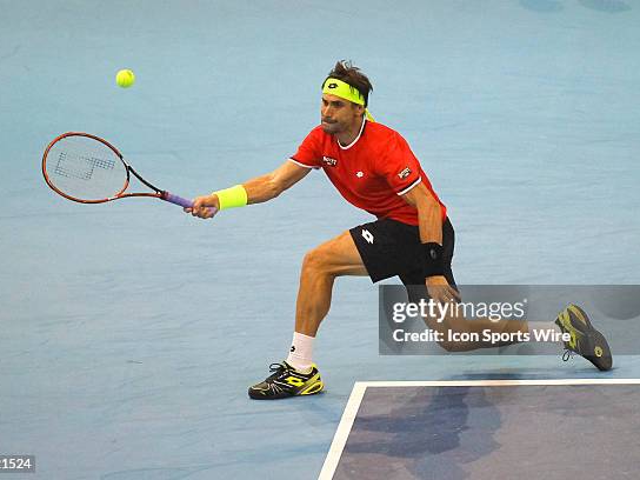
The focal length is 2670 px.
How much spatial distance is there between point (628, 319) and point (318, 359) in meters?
2.13

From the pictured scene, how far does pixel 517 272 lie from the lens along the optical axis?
19034mm

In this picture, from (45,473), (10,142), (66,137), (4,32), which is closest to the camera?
(45,473)

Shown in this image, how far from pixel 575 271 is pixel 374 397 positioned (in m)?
4.40

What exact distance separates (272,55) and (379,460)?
1837cm

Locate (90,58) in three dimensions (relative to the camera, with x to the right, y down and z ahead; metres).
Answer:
(-2.67, -2.11, 31.03)

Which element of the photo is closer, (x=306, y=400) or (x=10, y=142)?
(x=306, y=400)

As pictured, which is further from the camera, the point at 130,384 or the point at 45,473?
the point at 130,384

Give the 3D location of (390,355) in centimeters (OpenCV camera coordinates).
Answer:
(43, 71, 1638)

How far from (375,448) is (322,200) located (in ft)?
33.0

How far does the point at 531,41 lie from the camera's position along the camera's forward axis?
104 feet

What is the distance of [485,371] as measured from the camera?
52.1 feet

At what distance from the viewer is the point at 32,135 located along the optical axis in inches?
1070

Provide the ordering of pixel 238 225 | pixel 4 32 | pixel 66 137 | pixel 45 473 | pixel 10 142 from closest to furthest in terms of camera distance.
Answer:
1. pixel 45 473
2. pixel 66 137
3. pixel 238 225
4. pixel 10 142
5. pixel 4 32

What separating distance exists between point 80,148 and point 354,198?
5.48 ft

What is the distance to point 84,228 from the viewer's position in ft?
71.4

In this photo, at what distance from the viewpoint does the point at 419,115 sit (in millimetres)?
28002

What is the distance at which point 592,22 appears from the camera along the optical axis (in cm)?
3266

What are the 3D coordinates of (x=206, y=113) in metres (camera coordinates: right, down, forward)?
(-1.20, -1.34, 28.31)

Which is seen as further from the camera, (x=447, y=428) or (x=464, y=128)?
(x=464, y=128)

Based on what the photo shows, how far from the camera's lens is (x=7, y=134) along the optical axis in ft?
89.6

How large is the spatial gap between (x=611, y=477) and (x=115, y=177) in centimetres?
441

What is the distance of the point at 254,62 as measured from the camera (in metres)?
30.8
